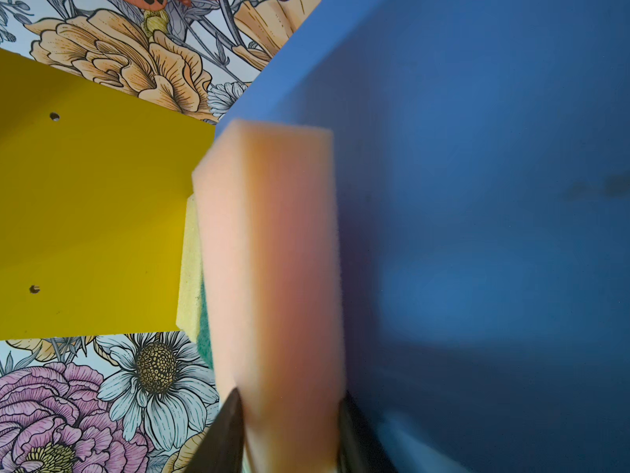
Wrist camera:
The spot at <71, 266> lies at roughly 0.196 m from the camera.
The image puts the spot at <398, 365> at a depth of 0.084 m.
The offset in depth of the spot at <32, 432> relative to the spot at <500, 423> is 0.332 m.
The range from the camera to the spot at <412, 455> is 0.077 m.
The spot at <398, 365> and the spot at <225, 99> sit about 0.474 m from each other.
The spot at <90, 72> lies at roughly 0.382 m from the camera.
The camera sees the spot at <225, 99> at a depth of 0.443 m.
